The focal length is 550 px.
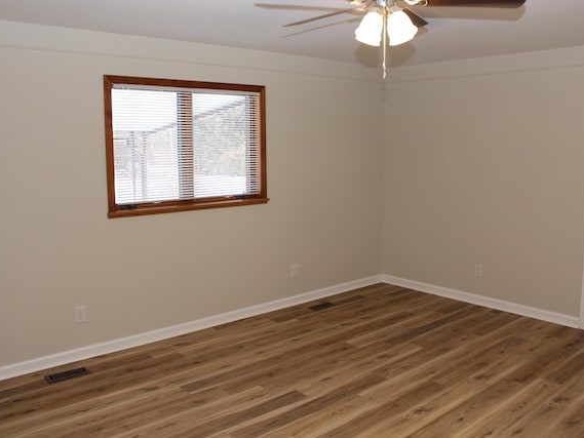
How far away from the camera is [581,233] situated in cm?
463

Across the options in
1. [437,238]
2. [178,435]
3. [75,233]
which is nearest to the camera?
[178,435]

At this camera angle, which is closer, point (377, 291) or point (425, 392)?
point (425, 392)

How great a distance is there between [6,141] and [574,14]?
12.3ft

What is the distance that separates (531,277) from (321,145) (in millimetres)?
2352

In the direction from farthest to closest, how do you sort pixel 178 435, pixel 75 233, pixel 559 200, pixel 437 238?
pixel 437 238 > pixel 559 200 > pixel 75 233 > pixel 178 435

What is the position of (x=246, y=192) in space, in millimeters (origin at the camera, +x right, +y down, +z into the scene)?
(-414, -245, 5025)

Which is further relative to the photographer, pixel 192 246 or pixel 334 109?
pixel 334 109

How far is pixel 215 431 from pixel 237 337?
147cm

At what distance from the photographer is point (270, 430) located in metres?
3.08

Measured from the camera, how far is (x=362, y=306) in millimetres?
5366

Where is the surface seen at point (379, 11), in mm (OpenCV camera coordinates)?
(411, -975, 2561)

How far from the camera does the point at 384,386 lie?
3.63 metres

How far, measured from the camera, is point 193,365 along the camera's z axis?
3990mm

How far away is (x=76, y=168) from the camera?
398 cm

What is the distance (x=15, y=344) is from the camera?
3.82 m

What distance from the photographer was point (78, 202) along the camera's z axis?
401cm

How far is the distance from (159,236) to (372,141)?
106 inches

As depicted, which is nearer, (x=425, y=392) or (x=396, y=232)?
(x=425, y=392)

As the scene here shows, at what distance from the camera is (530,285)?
197 inches

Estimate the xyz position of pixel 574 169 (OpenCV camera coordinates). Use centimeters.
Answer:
(241, -42, 462)

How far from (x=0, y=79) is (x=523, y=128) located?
13.9 feet

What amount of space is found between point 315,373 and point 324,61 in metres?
3.06
